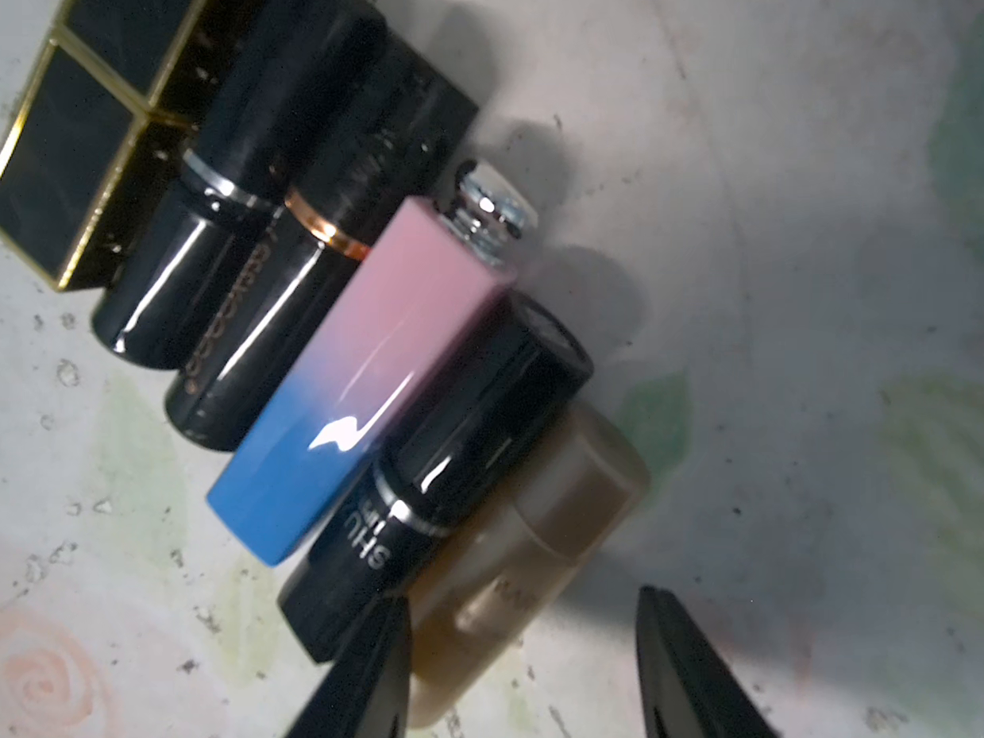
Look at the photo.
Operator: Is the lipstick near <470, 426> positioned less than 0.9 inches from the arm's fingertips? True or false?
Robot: False.
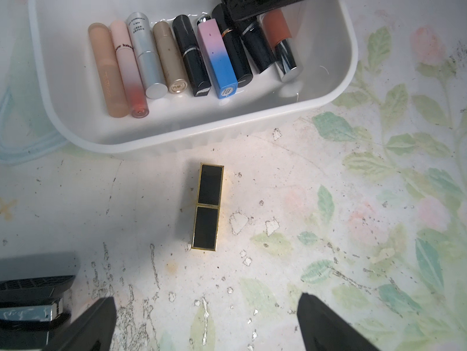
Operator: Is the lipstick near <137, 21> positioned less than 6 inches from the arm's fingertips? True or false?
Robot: False.
